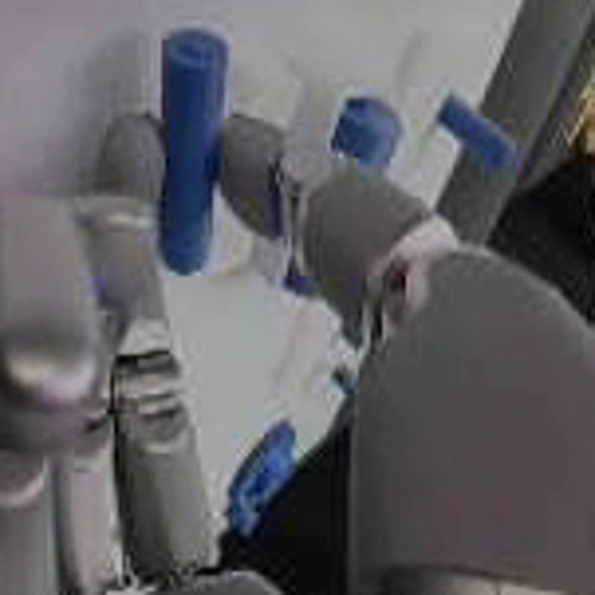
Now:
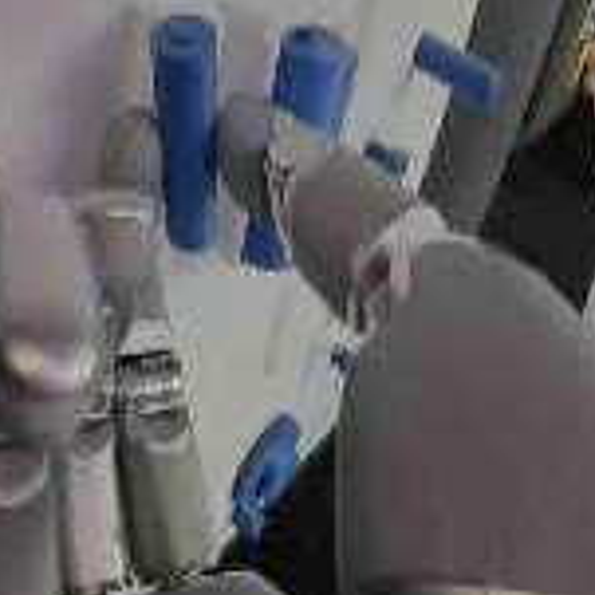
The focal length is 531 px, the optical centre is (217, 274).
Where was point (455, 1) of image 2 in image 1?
[473, 65]
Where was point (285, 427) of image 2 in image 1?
[284, 433]
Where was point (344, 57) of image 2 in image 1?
[388, 120]
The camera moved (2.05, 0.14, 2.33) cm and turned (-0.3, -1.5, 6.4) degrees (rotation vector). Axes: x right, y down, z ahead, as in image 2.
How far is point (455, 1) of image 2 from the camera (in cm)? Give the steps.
Match in image 1: (473, 65)
Lens distortion: too large to triangulate
Depth by eye ≈ 27.4 cm
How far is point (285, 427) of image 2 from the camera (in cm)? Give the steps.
Match in image 1: (284, 433)
Lens distortion: too large to triangulate
Depth by eye ≈ 33.4 cm
